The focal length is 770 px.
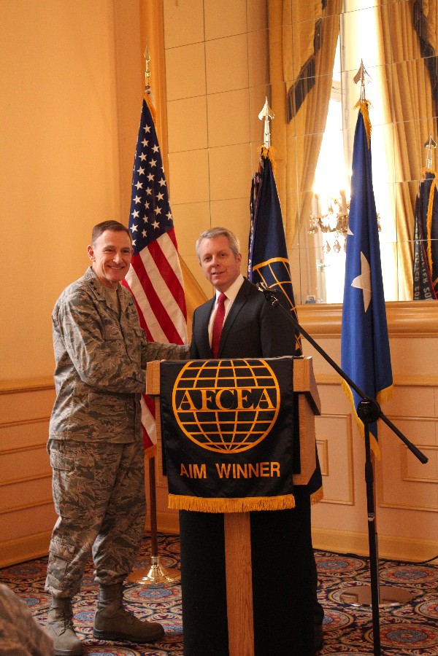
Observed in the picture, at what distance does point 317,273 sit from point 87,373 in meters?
2.25

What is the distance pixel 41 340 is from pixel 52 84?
1.75 m

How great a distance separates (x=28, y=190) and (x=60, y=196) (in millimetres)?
288

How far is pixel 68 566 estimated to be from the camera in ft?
10.9

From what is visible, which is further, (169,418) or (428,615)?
(428,615)

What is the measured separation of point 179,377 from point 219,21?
366cm

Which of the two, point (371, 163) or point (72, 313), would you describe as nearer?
point (72, 313)

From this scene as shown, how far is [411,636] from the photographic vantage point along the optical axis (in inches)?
136

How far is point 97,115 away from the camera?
5.63m

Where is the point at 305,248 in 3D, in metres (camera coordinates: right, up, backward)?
(0.58, 0.53, -5.11)

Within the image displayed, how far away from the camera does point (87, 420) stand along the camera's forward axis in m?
3.35

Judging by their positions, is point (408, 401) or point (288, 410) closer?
point (288, 410)

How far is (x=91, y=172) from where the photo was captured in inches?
219

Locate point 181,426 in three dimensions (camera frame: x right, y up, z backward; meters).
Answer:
(-0.13, -0.34, -2.63)

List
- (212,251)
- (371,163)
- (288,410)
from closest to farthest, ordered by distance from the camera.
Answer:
(288,410) → (212,251) → (371,163)

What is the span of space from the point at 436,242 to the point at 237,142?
158 cm

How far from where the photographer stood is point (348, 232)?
14.2 ft

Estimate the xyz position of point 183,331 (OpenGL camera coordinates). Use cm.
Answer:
(-20, -2, -443)

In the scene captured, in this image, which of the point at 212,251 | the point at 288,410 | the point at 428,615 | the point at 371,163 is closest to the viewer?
the point at 288,410

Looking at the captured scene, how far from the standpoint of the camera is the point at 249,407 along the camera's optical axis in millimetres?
2562

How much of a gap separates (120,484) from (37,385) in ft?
5.56

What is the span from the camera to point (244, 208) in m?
5.36

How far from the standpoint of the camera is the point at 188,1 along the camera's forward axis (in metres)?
5.57
